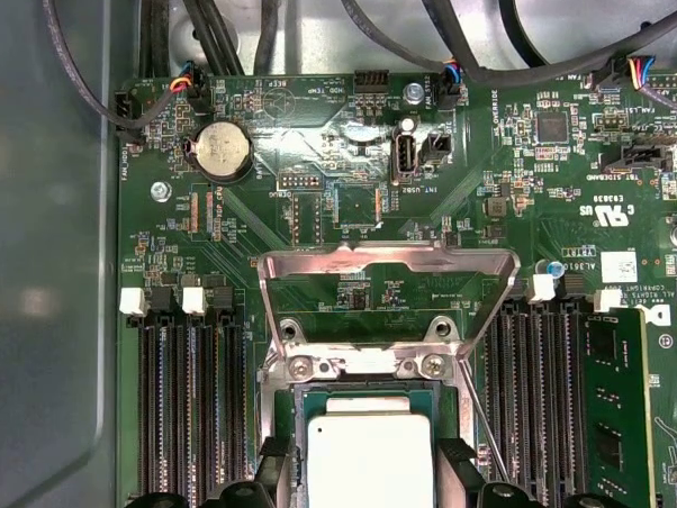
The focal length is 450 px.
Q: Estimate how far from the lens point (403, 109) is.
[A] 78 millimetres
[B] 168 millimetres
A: B
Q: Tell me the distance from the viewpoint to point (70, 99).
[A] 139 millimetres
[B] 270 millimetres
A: A
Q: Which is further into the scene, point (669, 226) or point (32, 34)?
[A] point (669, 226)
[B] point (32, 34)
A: A
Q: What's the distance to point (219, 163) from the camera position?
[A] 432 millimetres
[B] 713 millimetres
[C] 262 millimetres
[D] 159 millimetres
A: D
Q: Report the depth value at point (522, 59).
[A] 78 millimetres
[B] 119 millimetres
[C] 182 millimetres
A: C
